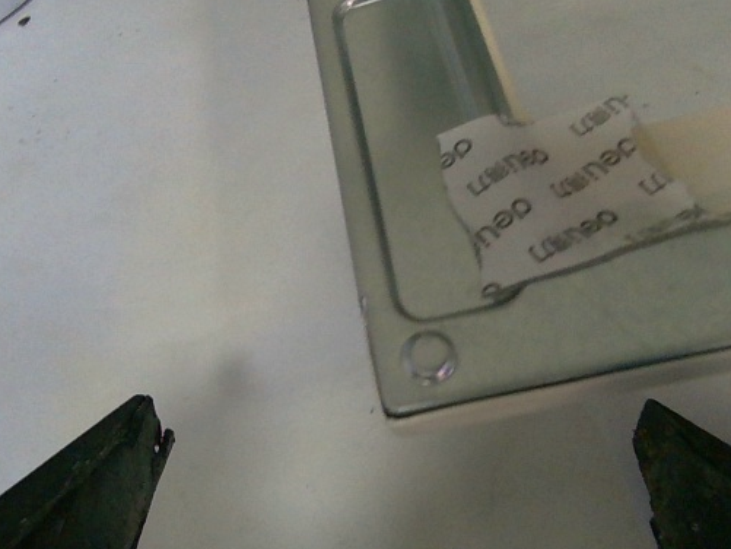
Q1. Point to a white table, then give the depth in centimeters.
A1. (86, 244), 16 cm

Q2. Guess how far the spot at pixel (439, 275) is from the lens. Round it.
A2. 8 cm

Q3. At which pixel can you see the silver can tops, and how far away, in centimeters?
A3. I don't see the silver can tops anywhere in the frame.

